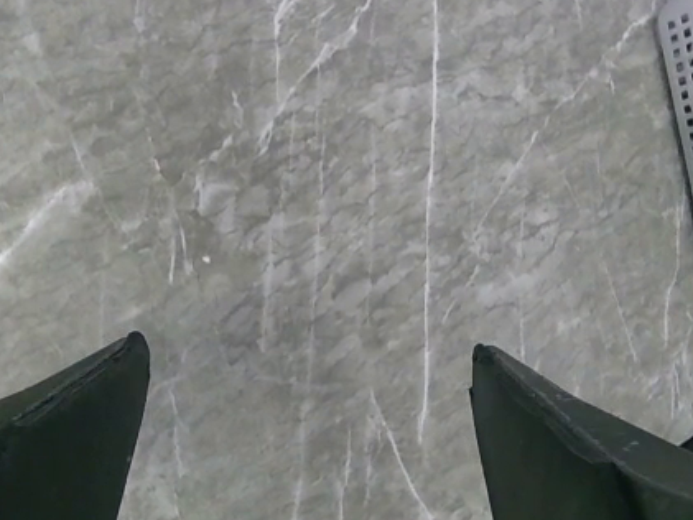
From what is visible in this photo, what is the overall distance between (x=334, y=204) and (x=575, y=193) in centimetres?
18.8

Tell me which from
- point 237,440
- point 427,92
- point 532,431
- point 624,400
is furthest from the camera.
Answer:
point 624,400

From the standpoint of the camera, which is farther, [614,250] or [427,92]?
[614,250]

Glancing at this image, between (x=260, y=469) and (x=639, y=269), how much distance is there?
31.8 cm

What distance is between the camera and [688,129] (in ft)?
1.600

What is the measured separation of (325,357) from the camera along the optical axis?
0.375 metres

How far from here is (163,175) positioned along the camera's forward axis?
1.116ft

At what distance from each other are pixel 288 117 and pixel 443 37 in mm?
124

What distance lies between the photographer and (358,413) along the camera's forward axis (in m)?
0.382

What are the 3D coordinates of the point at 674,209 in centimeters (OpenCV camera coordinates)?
(25.5, -3.9, 50.5)

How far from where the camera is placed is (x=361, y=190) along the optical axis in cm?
38.9

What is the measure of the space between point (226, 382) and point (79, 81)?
174 mm

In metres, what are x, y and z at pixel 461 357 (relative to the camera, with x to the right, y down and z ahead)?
(0.074, 0.063, 0.416)

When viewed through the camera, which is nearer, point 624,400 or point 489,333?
point 489,333

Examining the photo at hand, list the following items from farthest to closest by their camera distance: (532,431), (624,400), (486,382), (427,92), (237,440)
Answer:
(624,400), (427,92), (237,440), (486,382), (532,431)

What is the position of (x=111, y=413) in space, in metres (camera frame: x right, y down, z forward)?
(-0.046, 0.030, 0.125)

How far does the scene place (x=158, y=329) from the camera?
0.335 m

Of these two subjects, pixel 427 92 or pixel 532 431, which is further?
pixel 427 92

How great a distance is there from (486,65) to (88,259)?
281 millimetres

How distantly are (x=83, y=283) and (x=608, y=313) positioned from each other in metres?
0.358

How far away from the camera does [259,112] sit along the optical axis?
1.195ft

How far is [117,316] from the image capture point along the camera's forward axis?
0.326 meters

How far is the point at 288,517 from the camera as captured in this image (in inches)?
14.22
